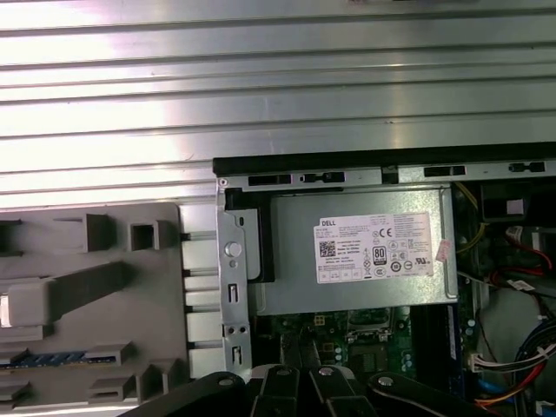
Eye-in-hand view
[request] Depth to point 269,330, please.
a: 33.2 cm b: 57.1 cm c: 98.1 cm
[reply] a
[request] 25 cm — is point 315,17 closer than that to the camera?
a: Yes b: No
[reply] b
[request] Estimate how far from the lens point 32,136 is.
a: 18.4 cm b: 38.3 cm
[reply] b
